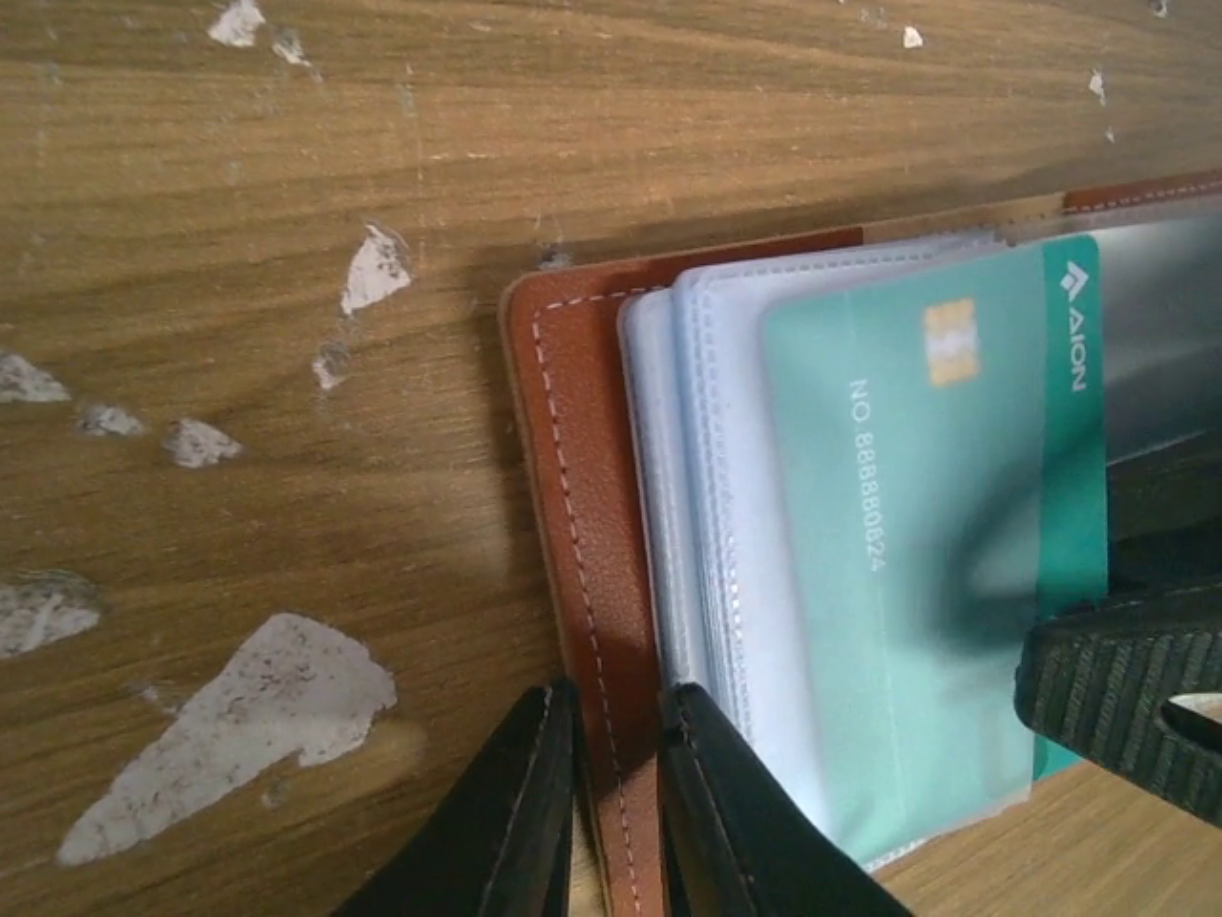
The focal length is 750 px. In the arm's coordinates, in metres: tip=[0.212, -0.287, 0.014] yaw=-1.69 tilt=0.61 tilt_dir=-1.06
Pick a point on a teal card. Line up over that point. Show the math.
Teal card: at (940, 390)
Going straight down, the gripper lands at: (608, 731)
Offset right in the image ≈ 0.044 m
Offset up in the image ≈ 0.044 m
Image right, in the arm's axes = (cos(yaw), sin(yaw)) = (cos(-1.69), sin(-1.69)) = (-0.119, -0.993)
Image up, in the arm's axes = (-sin(yaw), cos(yaw)) = (0.993, -0.119)
Move = offset right * image right + offset up * image up = 0.044 * (-0.119, -0.993) + 0.044 * (0.993, -0.119) = (0.038, -0.049) m
Goal = tip + move = (0.212, -0.287) + (0.038, -0.049) = (0.250, -0.336) m
Distance to move = sqrt(0.038^2 + (-0.049)^2) = 0.062 m
Lined up already (within 0.02 m)? 0.062 >= 0.02, so no
